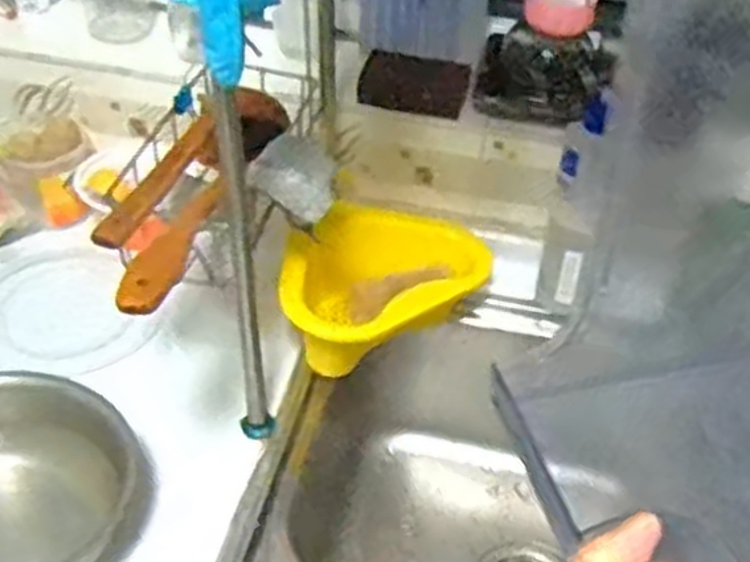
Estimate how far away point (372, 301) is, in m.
0.864
